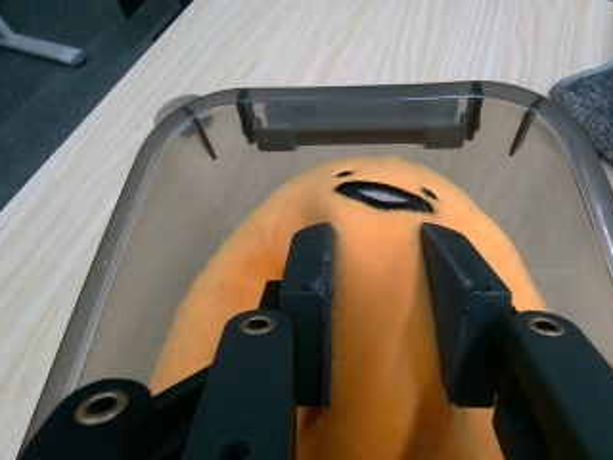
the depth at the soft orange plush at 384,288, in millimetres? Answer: 93 millimetres, roughly.
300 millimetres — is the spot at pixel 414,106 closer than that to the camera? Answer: yes
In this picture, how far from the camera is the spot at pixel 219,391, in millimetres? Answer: Around 57 millimetres.
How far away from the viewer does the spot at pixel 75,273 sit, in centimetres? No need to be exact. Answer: I'd estimate 30 centimetres.
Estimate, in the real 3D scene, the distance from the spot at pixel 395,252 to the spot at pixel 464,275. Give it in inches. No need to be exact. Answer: Looks like 1 inch.
